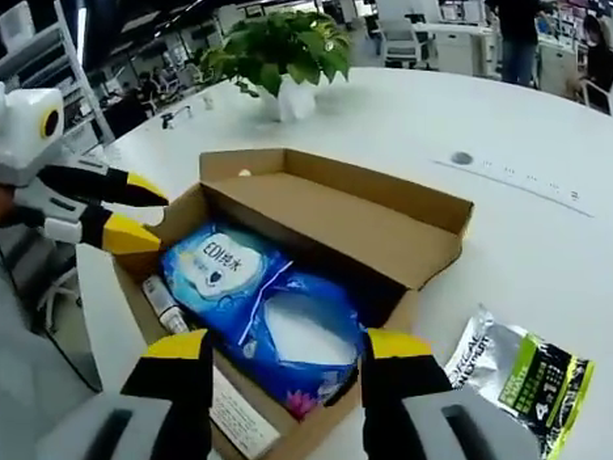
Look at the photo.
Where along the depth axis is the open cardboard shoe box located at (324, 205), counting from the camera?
About 12.1 inches from the camera.

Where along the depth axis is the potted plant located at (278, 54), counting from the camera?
About 20.6 inches from the camera.

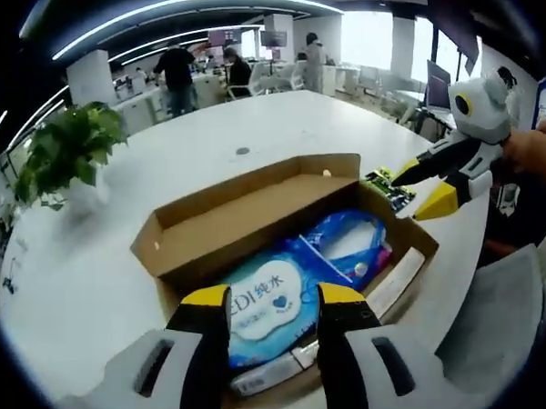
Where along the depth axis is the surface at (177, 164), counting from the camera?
About 18.9 inches from the camera.

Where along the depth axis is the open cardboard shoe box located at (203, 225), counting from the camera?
About 10.2 inches from the camera.

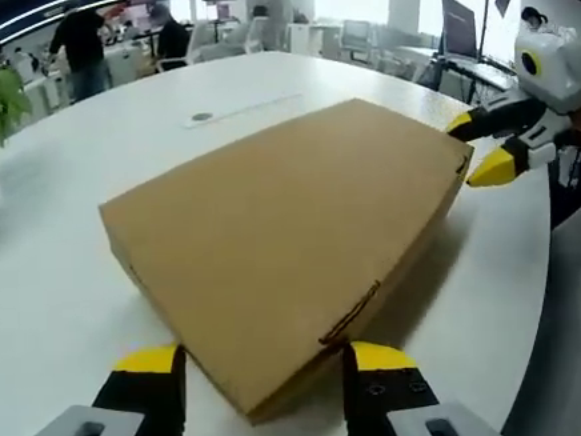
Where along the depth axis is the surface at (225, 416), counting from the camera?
About 5.7 inches from the camera.

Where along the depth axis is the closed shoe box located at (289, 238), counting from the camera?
About 5.4 inches from the camera.

